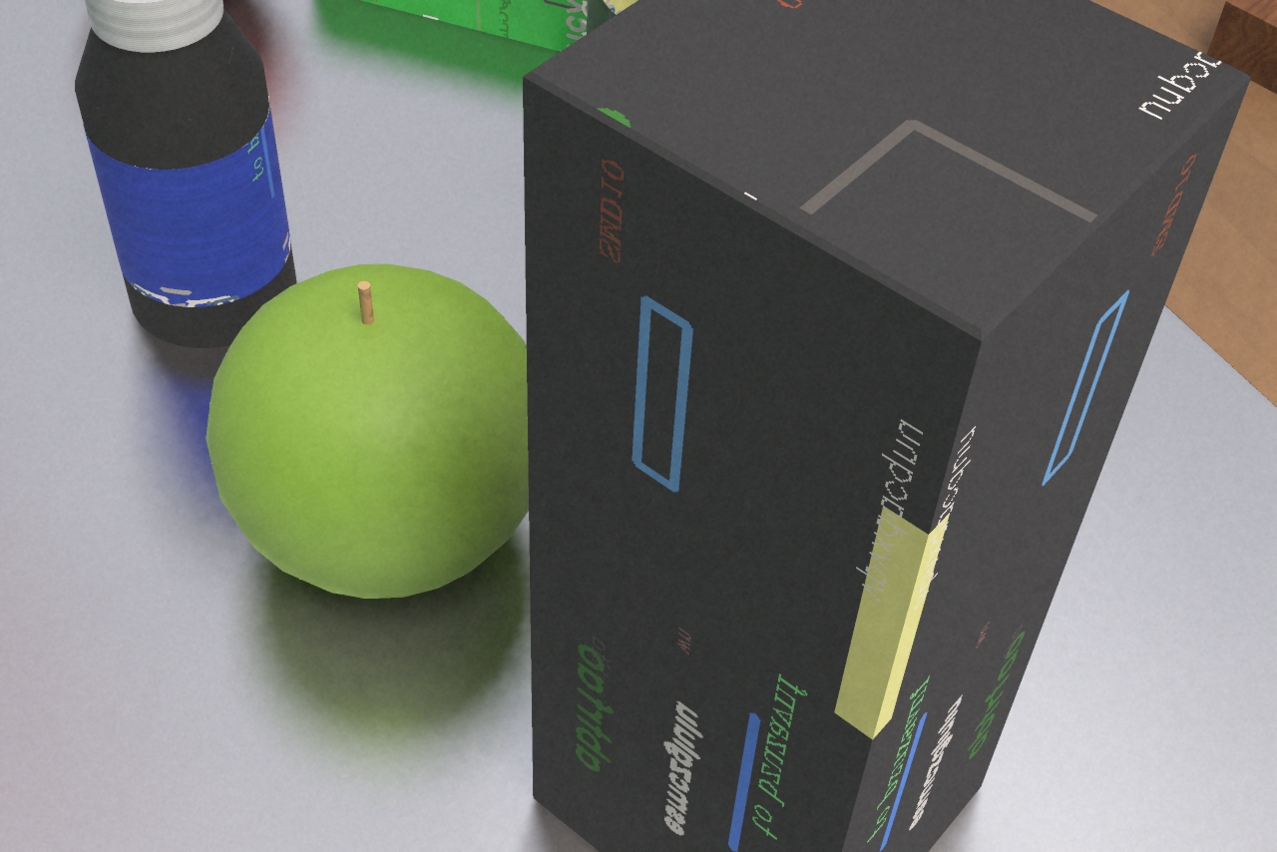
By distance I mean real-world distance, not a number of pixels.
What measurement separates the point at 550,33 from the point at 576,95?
0.322 metres

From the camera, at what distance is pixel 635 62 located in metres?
0.220

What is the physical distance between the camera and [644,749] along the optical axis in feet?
1.014

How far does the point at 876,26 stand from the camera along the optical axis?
227mm

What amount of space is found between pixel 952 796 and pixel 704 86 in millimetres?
179

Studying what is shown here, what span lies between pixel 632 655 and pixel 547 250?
0.276 feet

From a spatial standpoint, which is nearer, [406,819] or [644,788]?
[644,788]

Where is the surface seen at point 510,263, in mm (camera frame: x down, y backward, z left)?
(-44, -467, 35)

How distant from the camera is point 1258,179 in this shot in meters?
0.503

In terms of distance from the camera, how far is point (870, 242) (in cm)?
19.9

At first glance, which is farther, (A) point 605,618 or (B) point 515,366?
(B) point 515,366

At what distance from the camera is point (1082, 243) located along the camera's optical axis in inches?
7.96

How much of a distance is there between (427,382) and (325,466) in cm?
2.7

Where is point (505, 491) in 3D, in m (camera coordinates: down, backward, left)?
(0.014, -0.361, 0.028)

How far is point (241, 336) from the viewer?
0.365 metres

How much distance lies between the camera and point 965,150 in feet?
0.692

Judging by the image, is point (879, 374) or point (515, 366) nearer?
point (879, 374)
